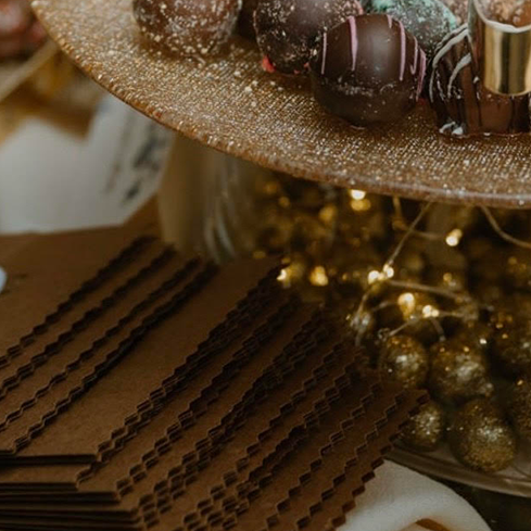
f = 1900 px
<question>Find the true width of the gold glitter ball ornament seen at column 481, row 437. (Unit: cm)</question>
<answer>Looks like 1.9 centimetres.</answer>
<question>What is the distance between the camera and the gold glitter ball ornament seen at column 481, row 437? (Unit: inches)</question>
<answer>It's roughly 19.2 inches from the lens.</answer>
